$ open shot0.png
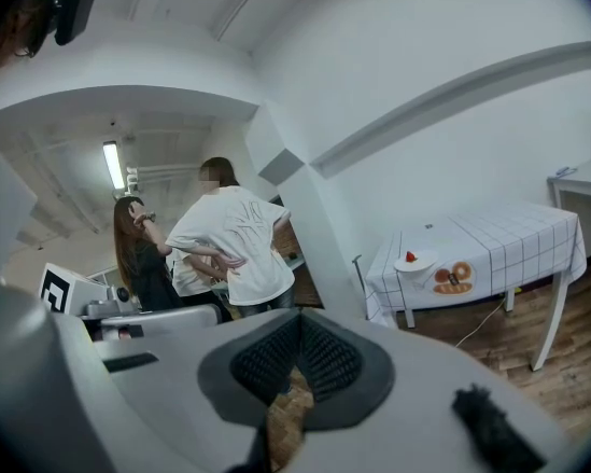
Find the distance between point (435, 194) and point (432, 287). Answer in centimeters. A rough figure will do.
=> 72 centimeters
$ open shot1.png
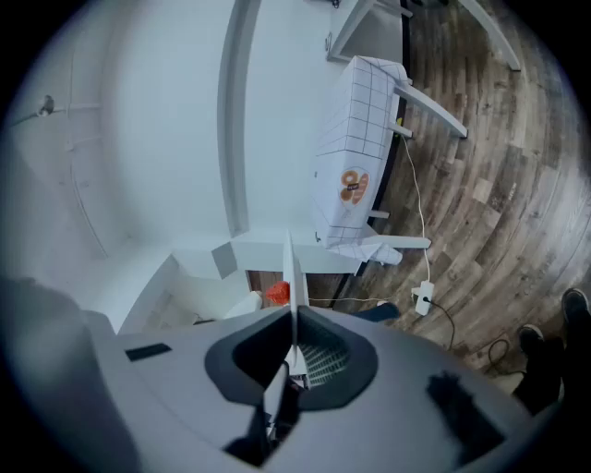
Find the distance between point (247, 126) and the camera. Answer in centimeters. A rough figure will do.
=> 84 centimeters
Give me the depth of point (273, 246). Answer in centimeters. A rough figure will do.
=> 126 centimeters
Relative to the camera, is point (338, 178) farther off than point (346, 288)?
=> nope
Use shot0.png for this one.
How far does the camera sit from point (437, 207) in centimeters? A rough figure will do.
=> 79 centimeters
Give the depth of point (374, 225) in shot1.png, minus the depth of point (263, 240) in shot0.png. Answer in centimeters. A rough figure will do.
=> 47 centimeters
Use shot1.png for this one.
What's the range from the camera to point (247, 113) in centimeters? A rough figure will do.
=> 79 centimeters
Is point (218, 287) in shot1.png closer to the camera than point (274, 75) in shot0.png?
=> nope
